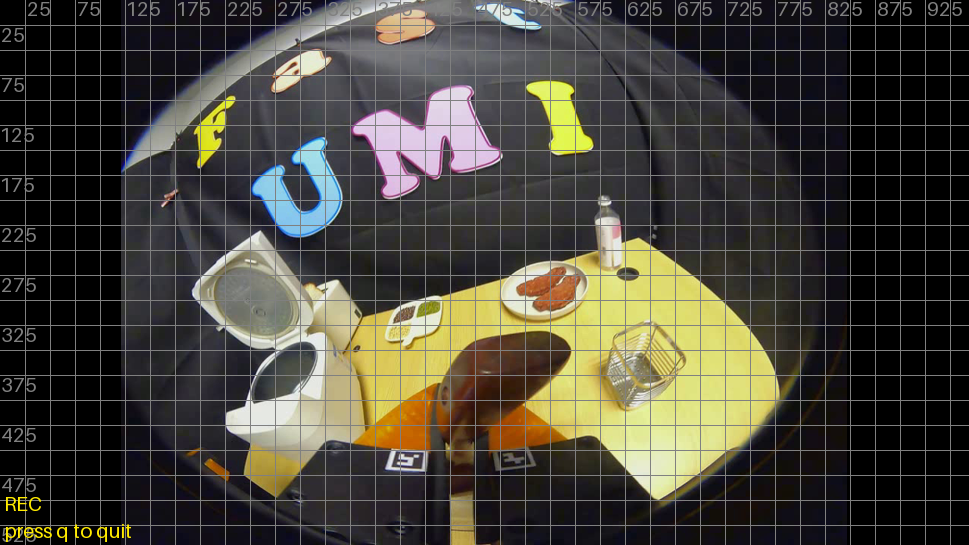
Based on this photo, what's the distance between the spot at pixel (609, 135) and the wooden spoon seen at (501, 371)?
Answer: 85.3 centimeters
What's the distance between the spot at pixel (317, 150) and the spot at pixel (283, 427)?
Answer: 74.3 centimeters
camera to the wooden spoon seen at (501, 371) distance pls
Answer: 5.9 centimeters
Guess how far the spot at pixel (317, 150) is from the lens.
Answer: 48.8 centimeters
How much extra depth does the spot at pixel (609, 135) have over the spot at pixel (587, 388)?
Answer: 27.9 centimeters
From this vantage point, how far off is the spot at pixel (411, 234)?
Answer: 68.4 centimeters
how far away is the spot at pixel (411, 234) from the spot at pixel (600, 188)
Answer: 61.7 centimeters
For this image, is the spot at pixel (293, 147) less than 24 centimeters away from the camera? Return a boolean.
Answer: false
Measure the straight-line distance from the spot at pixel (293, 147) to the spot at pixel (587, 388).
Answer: 97.6 centimeters
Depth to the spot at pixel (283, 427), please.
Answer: 15.2 centimeters
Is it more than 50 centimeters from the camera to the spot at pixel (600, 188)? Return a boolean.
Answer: true
